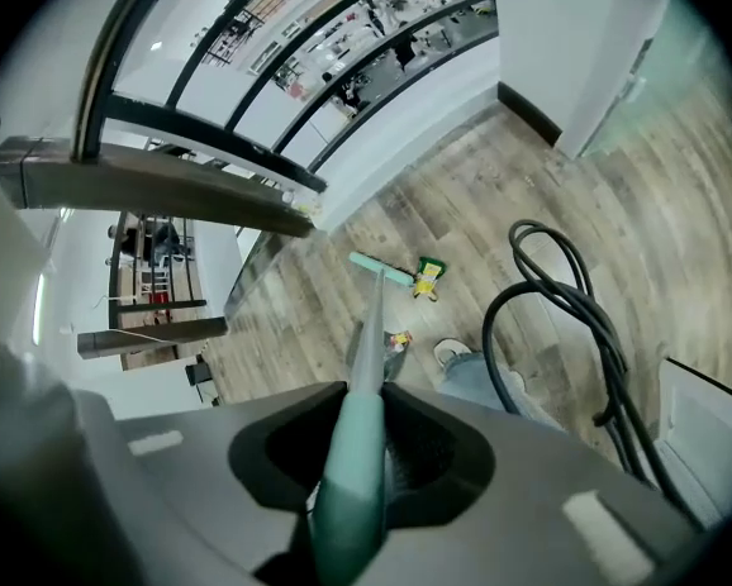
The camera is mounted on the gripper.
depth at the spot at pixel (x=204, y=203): 0.526 metres.
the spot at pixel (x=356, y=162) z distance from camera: 0.768 metres.
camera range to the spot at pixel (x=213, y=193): 0.521 metres.
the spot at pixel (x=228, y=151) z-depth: 0.454 metres.
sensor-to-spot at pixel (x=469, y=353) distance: 0.653 metres.
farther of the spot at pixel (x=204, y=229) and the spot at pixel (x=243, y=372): The spot at pixel (x=204, y=229).
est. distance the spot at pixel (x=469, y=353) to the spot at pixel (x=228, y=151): 1.093 metres.
